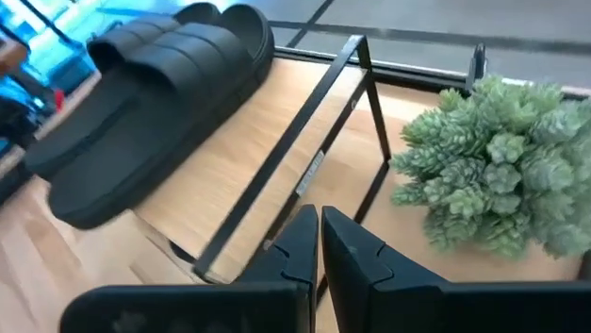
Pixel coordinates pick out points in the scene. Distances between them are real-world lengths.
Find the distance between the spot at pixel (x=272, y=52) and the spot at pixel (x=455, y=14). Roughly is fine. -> 73 inches
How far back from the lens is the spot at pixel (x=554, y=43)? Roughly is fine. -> 54 inches
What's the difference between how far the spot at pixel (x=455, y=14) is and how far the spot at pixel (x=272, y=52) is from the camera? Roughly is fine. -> 56 inches
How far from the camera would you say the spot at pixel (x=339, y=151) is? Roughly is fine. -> 16 inches
